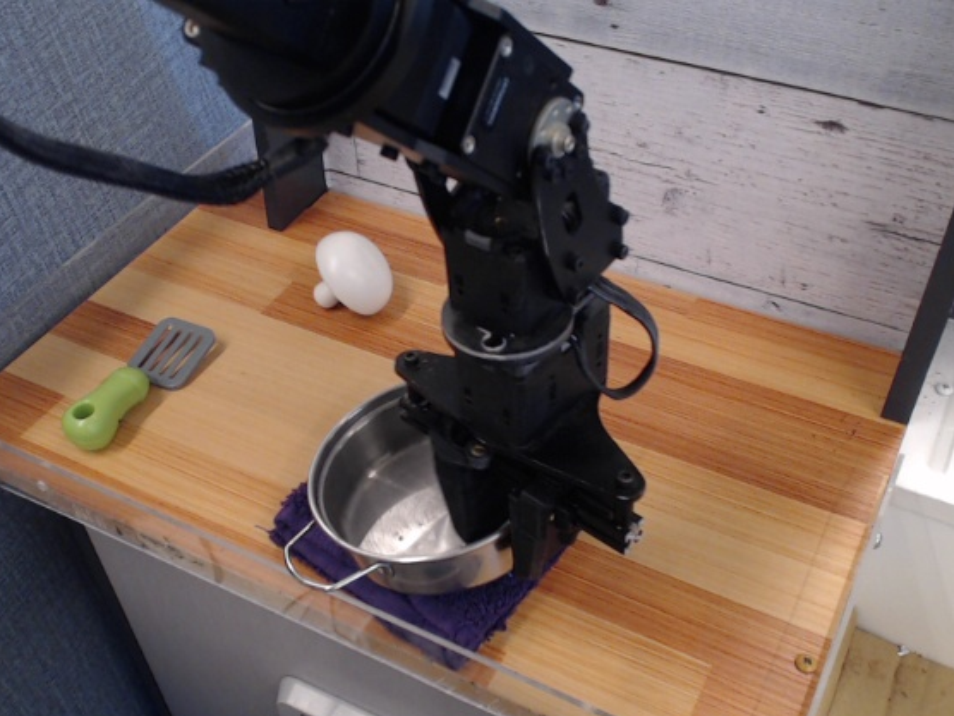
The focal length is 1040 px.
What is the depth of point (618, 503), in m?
0.328
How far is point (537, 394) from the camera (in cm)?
32.5
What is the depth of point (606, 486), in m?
0.321
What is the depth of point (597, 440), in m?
0.336
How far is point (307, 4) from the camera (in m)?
0.189
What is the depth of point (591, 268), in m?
0.302
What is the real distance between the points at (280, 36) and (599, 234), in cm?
13.2
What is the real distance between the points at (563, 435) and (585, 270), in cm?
6.2
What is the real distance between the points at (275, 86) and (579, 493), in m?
0.184
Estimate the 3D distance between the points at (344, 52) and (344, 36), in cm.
0.3
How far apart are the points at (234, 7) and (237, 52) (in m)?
0.026
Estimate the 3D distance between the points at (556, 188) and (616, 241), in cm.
4.7
